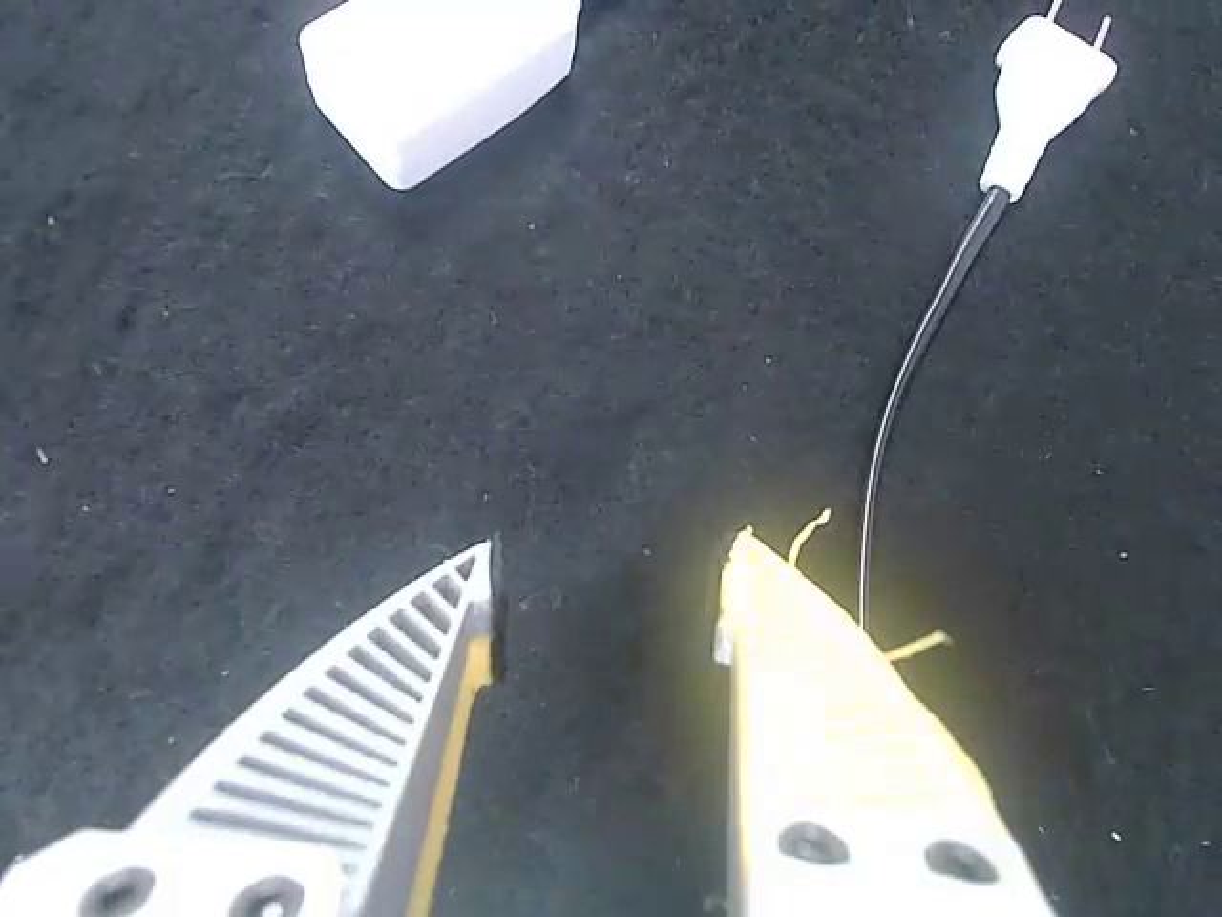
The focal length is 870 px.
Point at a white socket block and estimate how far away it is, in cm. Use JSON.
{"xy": [417, 81], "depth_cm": 16.2}
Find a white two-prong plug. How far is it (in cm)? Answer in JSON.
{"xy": [1054, 75], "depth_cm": 18.5}
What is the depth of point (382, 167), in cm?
17.0
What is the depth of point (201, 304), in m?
0.167
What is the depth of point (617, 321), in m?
0.175
